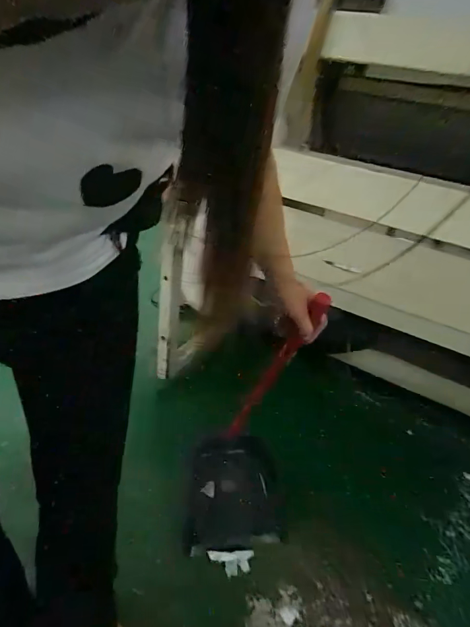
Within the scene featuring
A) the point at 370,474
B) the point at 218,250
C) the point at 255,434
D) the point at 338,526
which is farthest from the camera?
the point at 218,250

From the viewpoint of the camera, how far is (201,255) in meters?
1.252

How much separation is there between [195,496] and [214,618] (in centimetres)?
25.8

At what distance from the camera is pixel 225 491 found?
103.3 cm

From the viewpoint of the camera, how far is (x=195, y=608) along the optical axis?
33.81 inches

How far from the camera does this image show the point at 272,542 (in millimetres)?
941

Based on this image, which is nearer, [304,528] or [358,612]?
[358,612]

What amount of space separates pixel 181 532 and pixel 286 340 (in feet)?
1.827

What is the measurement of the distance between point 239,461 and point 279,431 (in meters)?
0.136

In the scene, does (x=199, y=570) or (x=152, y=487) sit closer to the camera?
(x=199, y=570)

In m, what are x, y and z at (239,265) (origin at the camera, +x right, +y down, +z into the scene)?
(0.013, -0.147, 1.201)

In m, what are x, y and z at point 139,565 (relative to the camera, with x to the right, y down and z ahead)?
(-0.217, 0.574, 0.893)

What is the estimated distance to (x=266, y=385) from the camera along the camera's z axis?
1.117 metres

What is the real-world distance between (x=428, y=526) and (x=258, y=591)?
41.0cm

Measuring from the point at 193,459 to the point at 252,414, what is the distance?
203 millimetres

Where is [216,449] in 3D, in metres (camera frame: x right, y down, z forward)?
(-0.050, 0.375, 1.078)

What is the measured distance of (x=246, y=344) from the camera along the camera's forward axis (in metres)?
1.159

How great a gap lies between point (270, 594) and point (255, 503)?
0.628 ft

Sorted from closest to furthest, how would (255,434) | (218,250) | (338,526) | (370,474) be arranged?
(370,474), (338,526), (255,434), (218,250)

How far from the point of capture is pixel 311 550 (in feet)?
3.055

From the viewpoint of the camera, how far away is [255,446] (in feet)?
3.527

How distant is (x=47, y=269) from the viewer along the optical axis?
1.149 feet

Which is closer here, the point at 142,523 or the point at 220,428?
the point at 142,523
